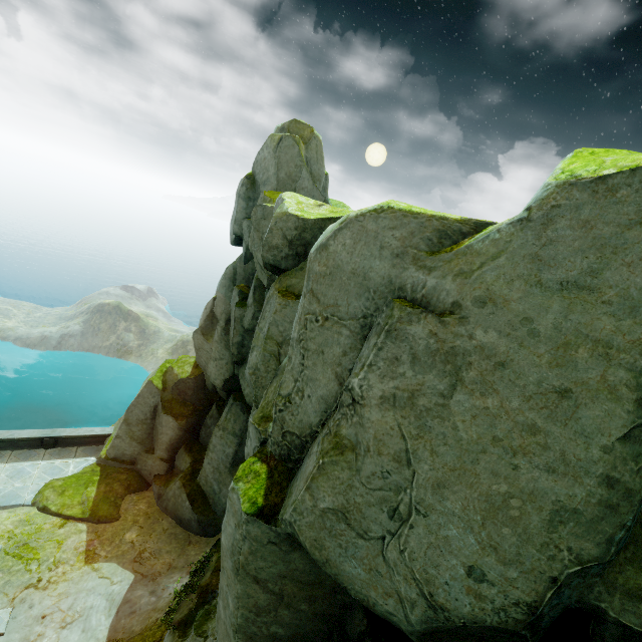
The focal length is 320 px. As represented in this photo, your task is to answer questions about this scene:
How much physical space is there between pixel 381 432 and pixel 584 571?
2.06 metres

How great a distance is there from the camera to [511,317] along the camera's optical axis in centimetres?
303

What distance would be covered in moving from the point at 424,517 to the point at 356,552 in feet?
3.28

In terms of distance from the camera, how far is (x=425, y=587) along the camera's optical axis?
321cm

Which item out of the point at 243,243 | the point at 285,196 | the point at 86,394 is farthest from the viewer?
the point at 86,394

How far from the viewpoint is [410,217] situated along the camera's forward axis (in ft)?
12.6

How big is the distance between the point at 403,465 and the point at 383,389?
2.64 ft

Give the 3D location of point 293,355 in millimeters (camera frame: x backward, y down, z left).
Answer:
(-4828, 521, 415)

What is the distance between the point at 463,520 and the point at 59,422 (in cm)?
5207

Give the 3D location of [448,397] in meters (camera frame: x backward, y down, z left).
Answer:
(-3.22, 0.77, -1.28)

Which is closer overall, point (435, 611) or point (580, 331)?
point (580, 331)

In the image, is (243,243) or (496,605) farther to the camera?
(243,243)

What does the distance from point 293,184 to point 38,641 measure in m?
19.2

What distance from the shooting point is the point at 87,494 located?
16.0 meters

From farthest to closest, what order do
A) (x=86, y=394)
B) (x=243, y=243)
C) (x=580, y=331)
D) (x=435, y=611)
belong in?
1. (x=86, y=394)
2. (x=243, y=243)
3. (x=435, y=611)
4. (x=580, y=331)

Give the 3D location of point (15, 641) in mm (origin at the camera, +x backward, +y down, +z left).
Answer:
(-10906, 10889, 10378)

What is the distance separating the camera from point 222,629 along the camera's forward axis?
5.70 metres

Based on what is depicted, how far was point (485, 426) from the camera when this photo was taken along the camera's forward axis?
307 centimetres

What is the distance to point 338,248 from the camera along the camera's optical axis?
4238 mm

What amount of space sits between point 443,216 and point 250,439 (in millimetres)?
4714

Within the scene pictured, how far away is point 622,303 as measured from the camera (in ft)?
8.80

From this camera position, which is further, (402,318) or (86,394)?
(86,394)

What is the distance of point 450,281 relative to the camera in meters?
3.31
